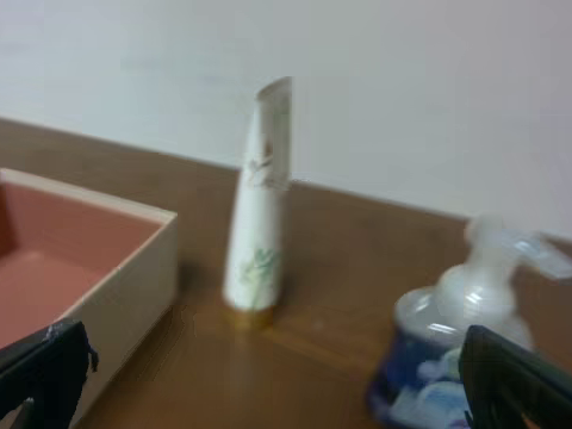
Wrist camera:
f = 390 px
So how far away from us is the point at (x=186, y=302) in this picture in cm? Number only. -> 36.0
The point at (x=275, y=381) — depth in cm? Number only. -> 29.9
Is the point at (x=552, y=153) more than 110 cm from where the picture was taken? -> No
